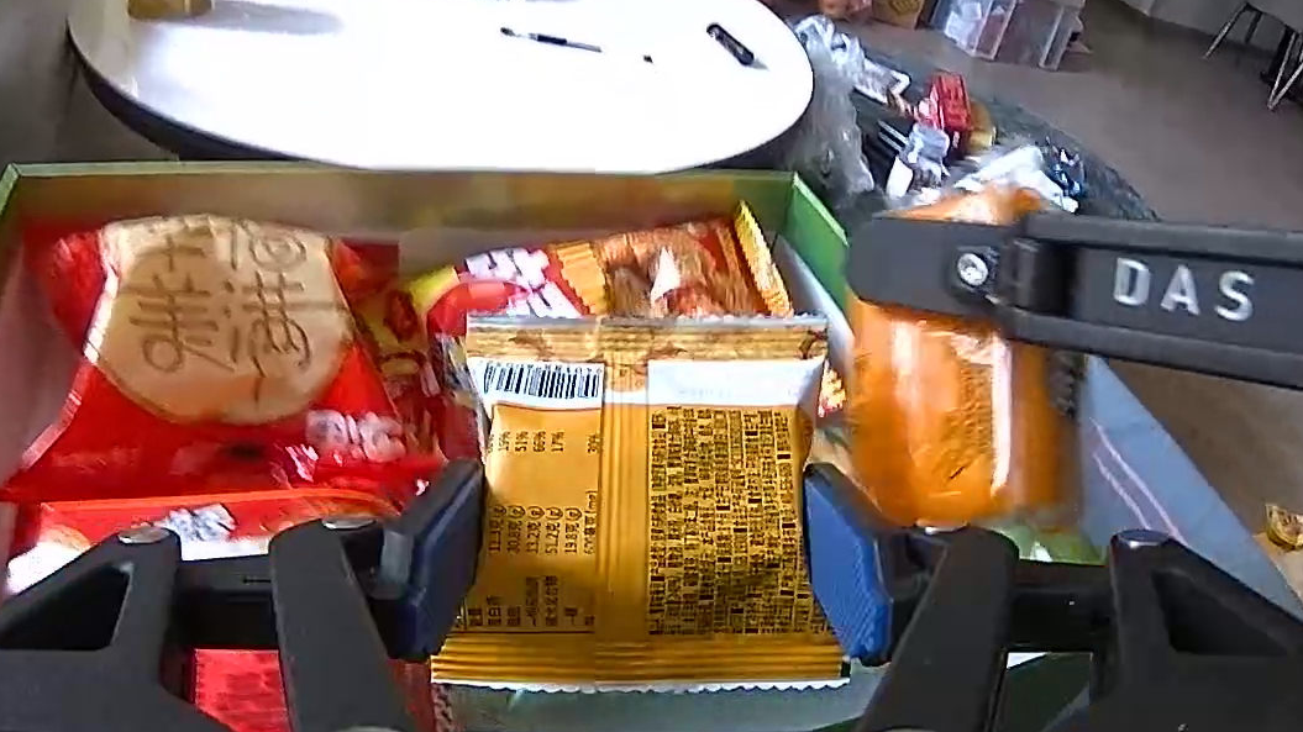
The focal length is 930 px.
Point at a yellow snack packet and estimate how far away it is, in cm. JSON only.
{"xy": [641, 500], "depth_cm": 13.7}
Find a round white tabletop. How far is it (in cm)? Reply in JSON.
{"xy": [437, 83], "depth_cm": 72.3}
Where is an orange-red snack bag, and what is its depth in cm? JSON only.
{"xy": [635, 273], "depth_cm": 28.9}
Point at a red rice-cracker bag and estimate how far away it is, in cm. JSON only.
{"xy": [216, 340], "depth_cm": 22.0}
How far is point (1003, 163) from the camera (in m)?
0.989
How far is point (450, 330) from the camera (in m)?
0.278
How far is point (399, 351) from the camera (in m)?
0.268
